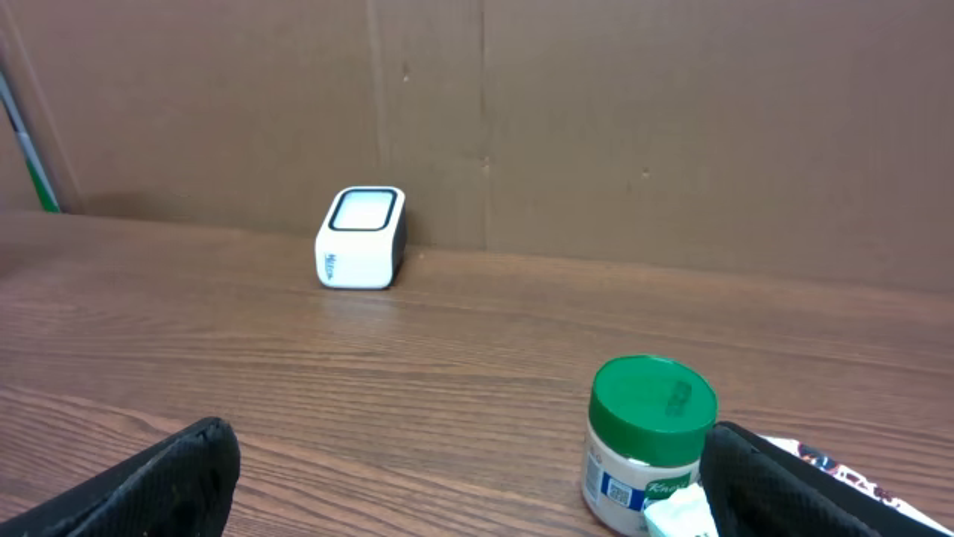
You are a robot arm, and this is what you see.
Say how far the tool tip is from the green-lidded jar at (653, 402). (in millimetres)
190
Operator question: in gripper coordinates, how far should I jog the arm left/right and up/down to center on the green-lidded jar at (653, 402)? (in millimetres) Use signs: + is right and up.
(95, -100)
